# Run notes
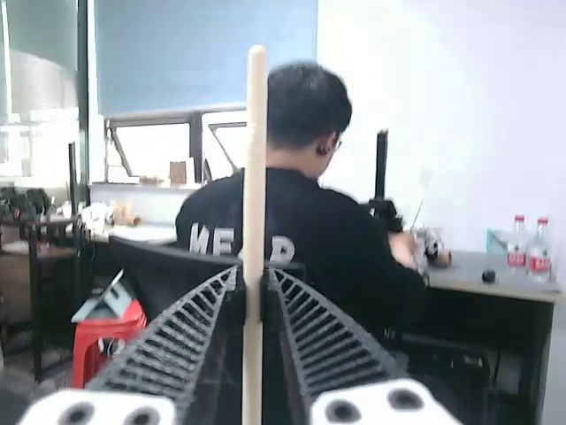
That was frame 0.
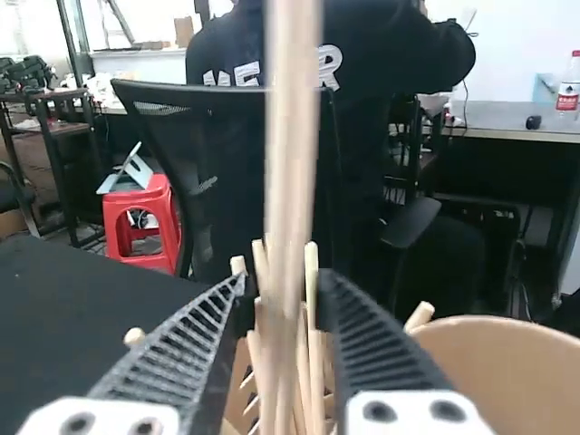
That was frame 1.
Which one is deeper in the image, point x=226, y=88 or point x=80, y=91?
Point x=80, y=91 is further.
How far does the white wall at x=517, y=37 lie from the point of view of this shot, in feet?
The white wall at x=517, y=37 sits about 5.3 feet away.
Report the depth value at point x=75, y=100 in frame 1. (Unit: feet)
The depth is 6.6 feet.
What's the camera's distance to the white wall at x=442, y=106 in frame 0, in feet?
Close to 5.8 feet.
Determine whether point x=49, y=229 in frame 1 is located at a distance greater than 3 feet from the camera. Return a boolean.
True
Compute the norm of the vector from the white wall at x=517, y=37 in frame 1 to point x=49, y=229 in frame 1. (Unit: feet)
Just about 7.6 feet.
